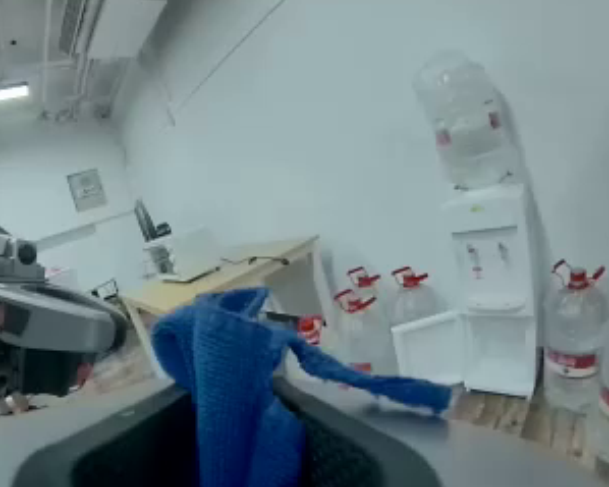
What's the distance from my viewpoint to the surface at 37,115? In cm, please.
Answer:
292 centimetres.
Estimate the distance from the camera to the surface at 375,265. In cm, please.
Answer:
182 centimetres.
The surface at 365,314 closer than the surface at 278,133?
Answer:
Yes.
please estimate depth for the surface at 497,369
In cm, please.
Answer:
125 centimetres.
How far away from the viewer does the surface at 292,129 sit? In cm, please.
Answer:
187 centimetres.
